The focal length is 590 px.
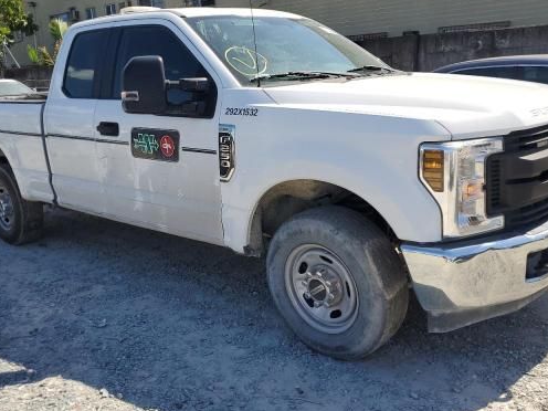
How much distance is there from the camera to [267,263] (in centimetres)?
371

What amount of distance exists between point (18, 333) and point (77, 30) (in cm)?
259

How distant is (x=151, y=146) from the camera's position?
4.23 metres

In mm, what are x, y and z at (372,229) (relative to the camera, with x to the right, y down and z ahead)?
(545, 130, 3283)

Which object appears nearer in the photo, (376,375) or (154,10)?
(376,375)

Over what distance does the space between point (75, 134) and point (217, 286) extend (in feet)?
5.63

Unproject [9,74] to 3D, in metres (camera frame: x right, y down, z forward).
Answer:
(-9.36, -4.63, 20.90)

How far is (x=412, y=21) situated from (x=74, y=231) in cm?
1177

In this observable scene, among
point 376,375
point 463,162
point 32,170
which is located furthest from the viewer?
point 32,170

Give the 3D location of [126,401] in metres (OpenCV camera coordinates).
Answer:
(-0.79, 1.05, 3.24)

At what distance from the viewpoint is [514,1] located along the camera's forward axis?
13.7m

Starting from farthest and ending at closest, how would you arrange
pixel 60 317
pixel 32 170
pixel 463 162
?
pixel 32 170 > pixel 60 317 > pixel 463 162

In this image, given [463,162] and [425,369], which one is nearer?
[463,162]

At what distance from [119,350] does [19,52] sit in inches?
1214

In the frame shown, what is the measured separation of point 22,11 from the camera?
2595 centimetres

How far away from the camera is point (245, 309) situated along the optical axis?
429 centimetres

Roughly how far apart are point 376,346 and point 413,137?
121 cm

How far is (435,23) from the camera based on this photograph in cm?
1507

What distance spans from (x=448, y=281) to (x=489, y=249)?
0.85 ft

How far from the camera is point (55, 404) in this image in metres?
3.25

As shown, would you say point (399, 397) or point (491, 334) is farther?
point (491, 334)

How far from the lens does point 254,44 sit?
13.3 ft

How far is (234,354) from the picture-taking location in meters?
3.68
